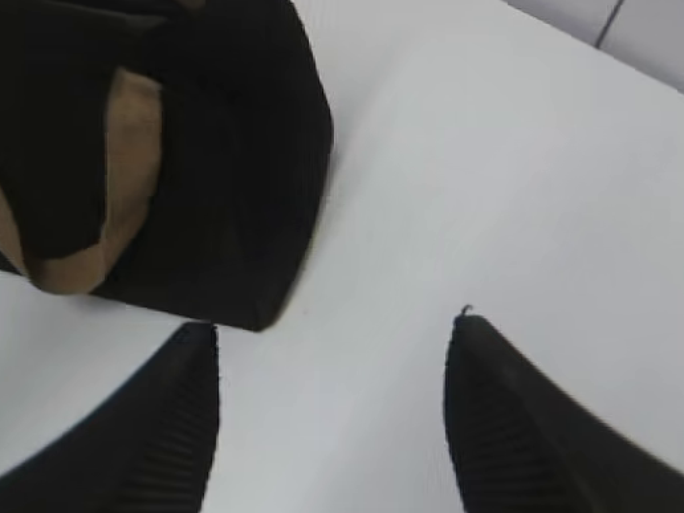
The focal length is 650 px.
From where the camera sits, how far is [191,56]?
30.0 cm

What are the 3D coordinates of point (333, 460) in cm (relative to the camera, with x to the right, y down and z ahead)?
(-0.5, 12.6, 40.8)

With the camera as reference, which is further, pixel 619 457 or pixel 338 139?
pixel 338 139

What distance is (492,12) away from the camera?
534mm

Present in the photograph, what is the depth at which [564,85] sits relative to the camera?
507mm

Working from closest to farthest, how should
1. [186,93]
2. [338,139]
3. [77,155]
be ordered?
1. [186,93]
2. [77,155]
3. [338,139]

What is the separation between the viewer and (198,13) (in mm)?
308

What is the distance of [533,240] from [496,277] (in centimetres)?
4.0

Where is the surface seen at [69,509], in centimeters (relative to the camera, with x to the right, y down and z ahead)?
(-2.7, 2.5, 6.5)

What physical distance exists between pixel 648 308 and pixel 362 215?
0.203 metres

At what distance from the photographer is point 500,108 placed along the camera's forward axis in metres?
0.500

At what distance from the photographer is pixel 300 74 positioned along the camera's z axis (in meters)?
0.370

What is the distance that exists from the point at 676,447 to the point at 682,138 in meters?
0.226

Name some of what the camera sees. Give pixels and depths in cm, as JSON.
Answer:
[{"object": "bag", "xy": [204, 142], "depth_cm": 30.5}]

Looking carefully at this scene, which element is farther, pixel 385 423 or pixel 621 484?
pixel 385 423

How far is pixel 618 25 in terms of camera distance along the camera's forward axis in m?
0.531

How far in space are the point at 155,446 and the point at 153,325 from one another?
37.4 centimetres

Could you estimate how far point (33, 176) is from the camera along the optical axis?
361 mm
